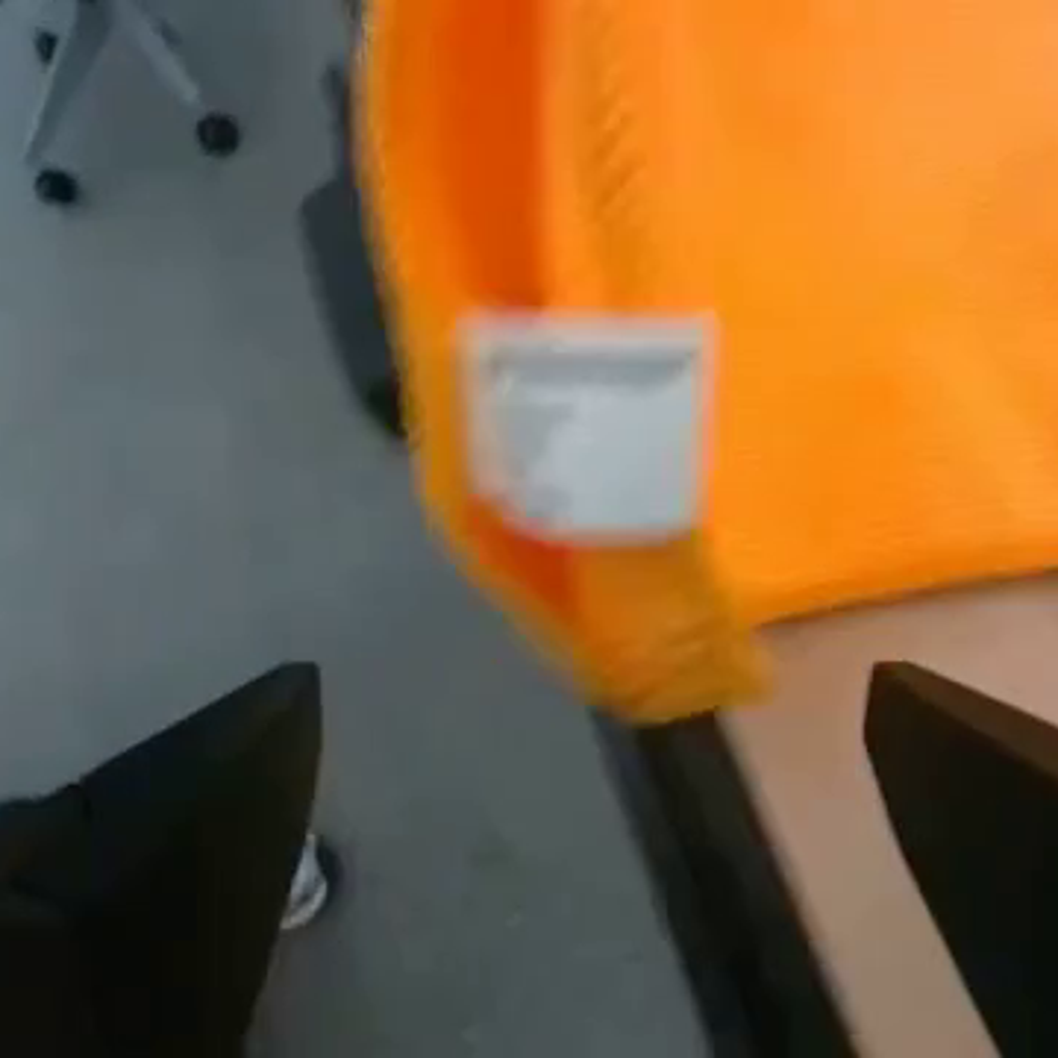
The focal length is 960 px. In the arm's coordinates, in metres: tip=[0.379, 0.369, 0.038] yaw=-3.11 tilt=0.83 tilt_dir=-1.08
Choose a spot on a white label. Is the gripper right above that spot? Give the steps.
White label: at (586, 427)
Where the gripper would land: (722, 748)
Offset right in the picture ≈ 0.007 m, ignoring height (the point only appears left of the landing spot because of the viewpoint)
Offset up in the picture ≈ 0.022 m
Picture right, in the arm's axes = (cos(yaw), sin(yaw)) = (cos(-3.11), sin(-3.11)) = (-1.000, -0.032)
Picture up, in the arm's axes = (-sin(yaw), cos(yaw)) = (0.032, -1.000)
Move = offset right × picture right + offset up × picture up = 0.007 × (-1.000, -0.032) + 0.022 × (0.032, -1.000) = (-0.006, -0.022) m
Target = tip + move = (0.379, 0.369) + (-0.006, -0.022) = (0.373, 0.347) m
Length of the move = √((-0.006)² + (-0.022)²) = 0.023 m
Lined up (within 0.02 m)? 0.023 ≥ 0.02, so no
